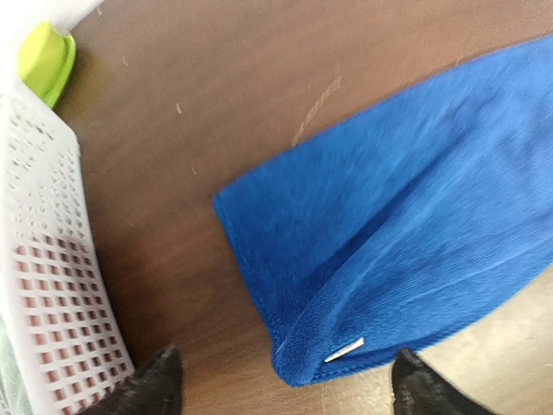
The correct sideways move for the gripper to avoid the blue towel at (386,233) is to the left.
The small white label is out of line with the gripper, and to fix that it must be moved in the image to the left.
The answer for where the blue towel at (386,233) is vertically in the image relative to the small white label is up.
